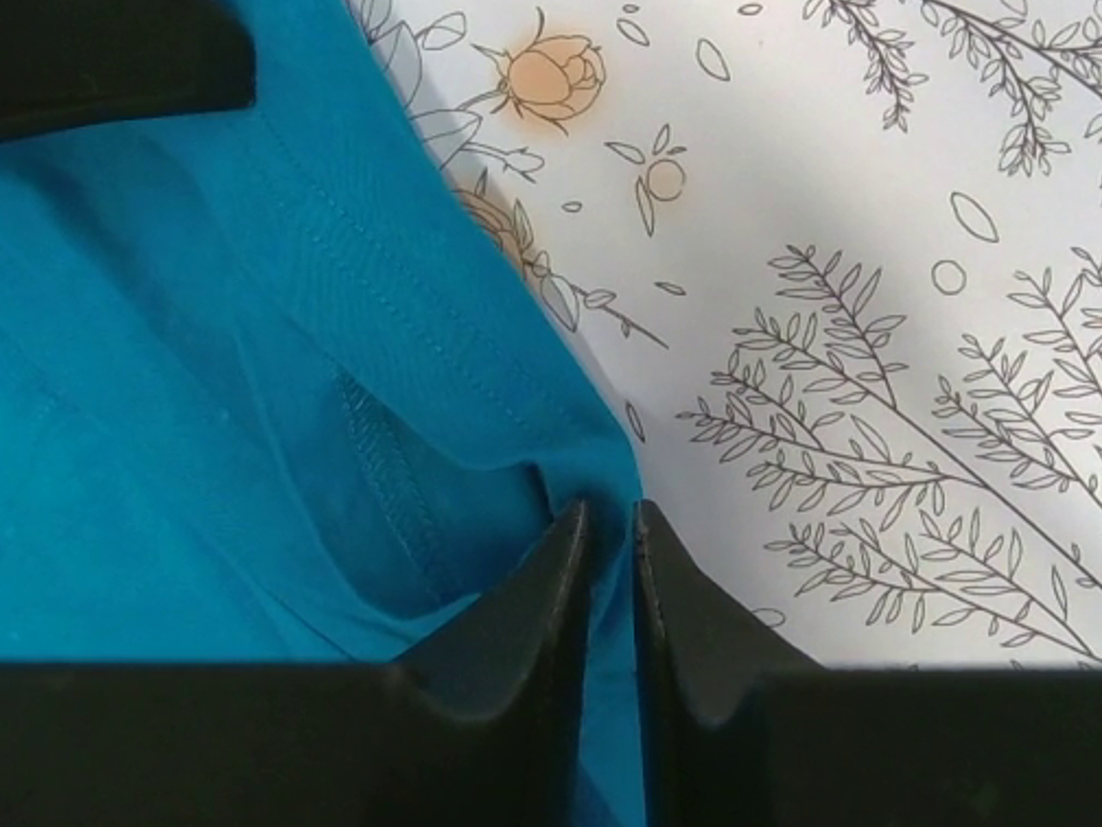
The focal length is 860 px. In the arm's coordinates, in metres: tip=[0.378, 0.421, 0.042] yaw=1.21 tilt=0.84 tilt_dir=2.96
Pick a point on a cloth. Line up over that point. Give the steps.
Cloth: at (250, 410)
Going straight down, the gripper lands at: (627, 505)
Error right in the image ≈ -0.077 m
Error up in the image ≈ 0.018 m
Image right, in the arm's axes = (cos(yaw), sin(yaw)) = (cos(1.21), sin(1.21)) = (0.353, 0.936)
Image up, in the arm's axes = (-sin(yaw), cos(yaw)) = (-0.936, 0.353)
Move = error right * image right + error up * image up = -0.077 * (0.353, 0.936) + 0.018 * (-0.936, 0.353) = (-0.044, -0.066) m
Target = tip + move = (0.378, 0.421) + (-0.044, -0.066) = (0.334, 0.355) m
Length of the move = sqrt((-0.044)^2 + (-0.066)^2) = 0.079 m
Lined up to begin with (within 0.02 m)? 0.079 >= 0.02, so no
